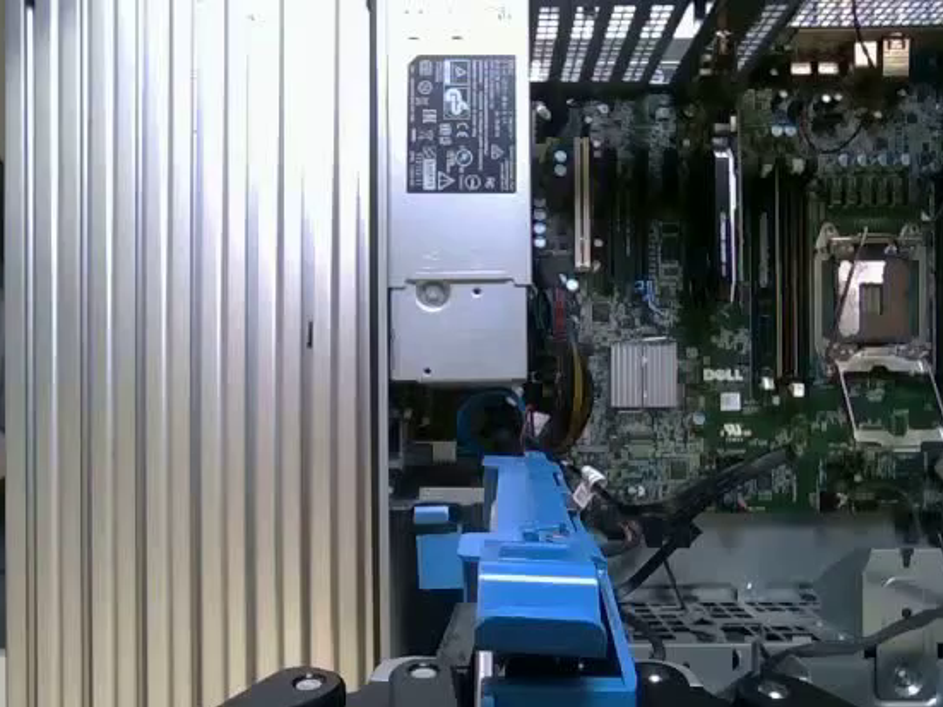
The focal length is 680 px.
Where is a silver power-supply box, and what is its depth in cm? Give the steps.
Position in the image: (454, 55)
Endpoints: (379, 191), (529, 191)
Apparent size = 529 - 379 = 150 px
Physical size ≈ 6.9 cm
Depth = focal length × physical size / apparent size = 680 × 6.9 / 150 = 31.3 cm
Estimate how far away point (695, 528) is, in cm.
42.0
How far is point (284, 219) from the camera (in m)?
0.476
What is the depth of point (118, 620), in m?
0.472
